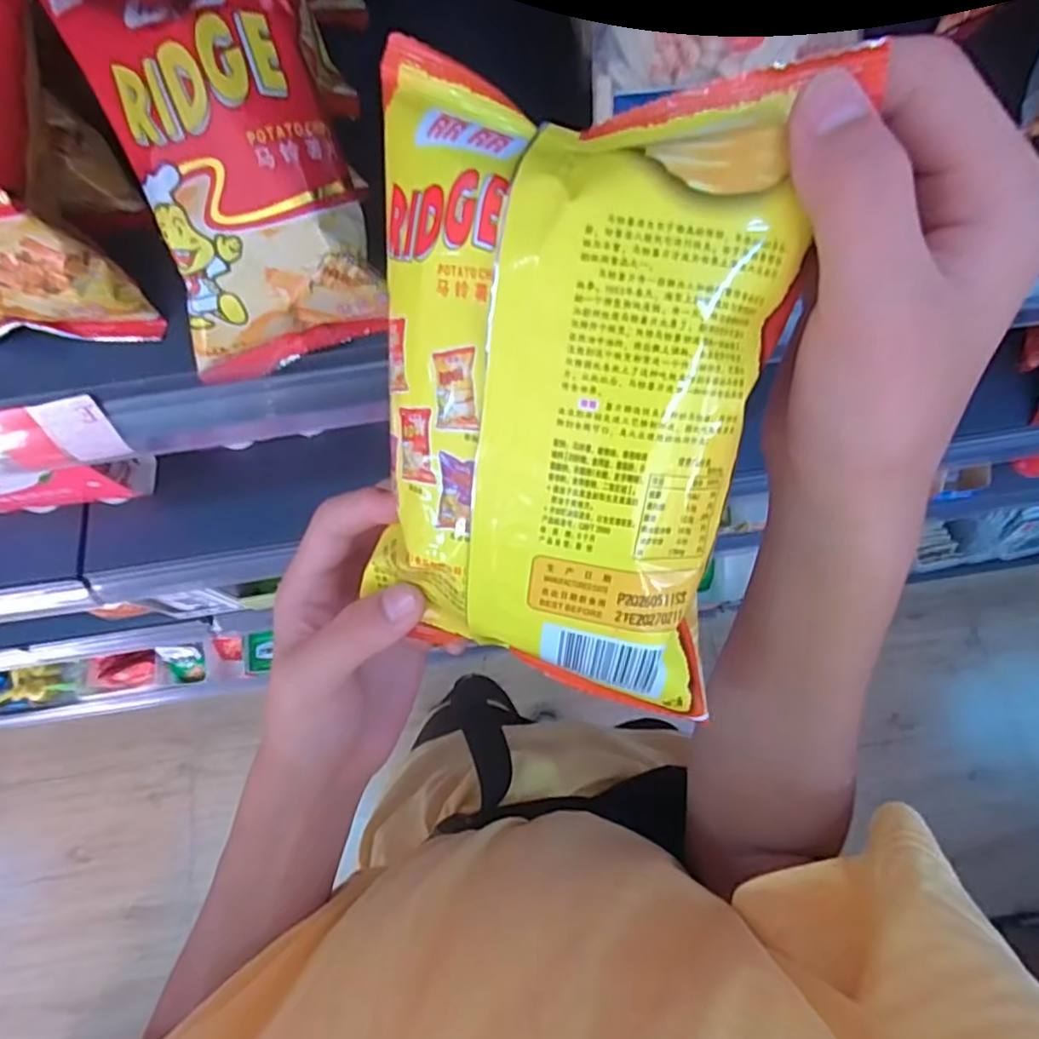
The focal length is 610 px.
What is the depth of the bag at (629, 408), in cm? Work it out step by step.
Edge pixels: (692, 89), (692, 718)
True size ≈ 18.5 cm
Size in pixels = 718 − 89 = 629 px
Depth = focal length × true size / size in pixels = 610 × 18.5 / 629 = 17.9 cm
